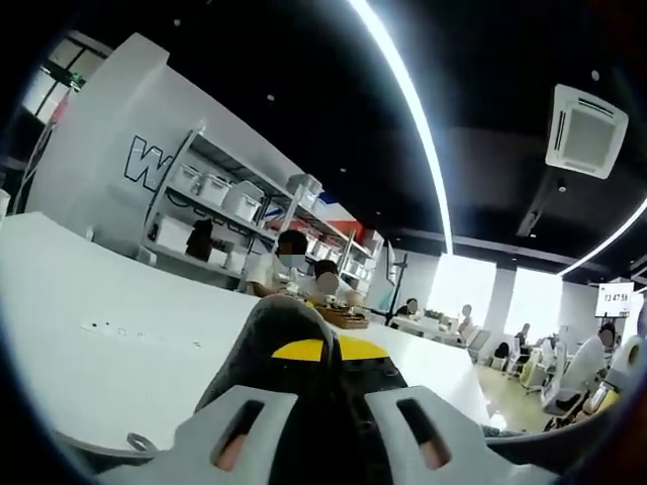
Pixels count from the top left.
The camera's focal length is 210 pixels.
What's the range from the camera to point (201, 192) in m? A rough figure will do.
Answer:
1.8 m.
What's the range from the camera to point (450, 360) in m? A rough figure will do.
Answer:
0.9 m.
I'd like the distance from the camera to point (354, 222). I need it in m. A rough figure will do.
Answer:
5.0 m.
